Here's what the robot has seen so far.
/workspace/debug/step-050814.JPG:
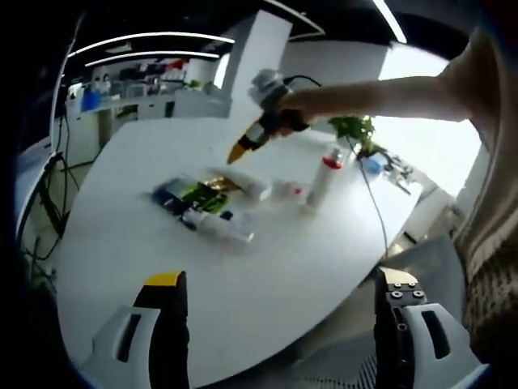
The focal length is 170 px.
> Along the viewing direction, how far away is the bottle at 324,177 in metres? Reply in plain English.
0.348 meters.
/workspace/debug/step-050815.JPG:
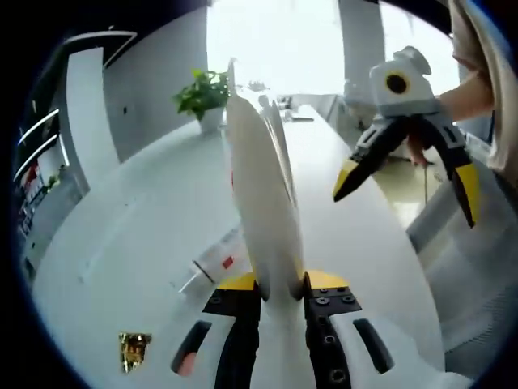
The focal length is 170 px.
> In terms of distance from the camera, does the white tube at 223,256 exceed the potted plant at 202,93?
No.
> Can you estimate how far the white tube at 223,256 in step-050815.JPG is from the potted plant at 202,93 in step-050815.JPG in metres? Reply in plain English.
0.808 meters
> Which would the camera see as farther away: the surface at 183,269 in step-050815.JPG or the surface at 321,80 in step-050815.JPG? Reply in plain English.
Looks like the surface at 321,80 in step-050815.JPG.
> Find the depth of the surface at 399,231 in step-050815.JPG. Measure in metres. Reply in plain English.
Maybe 0.214 meters.
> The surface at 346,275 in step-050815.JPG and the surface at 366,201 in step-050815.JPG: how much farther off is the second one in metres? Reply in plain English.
Roughly 0.104 meters.
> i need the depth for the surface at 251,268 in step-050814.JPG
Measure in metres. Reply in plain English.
Close to 0.238 meters.
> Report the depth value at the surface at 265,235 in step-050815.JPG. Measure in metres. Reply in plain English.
It's roughly 0.069 meters from the lens.
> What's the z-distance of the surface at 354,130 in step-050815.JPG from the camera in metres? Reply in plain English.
It's 1.859 meters away.
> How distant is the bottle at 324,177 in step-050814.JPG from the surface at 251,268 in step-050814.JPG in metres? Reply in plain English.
It comes to 0.229 meters.
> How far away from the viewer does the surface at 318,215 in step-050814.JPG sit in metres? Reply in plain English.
Roughly 0.392 meters from the viewpoint.
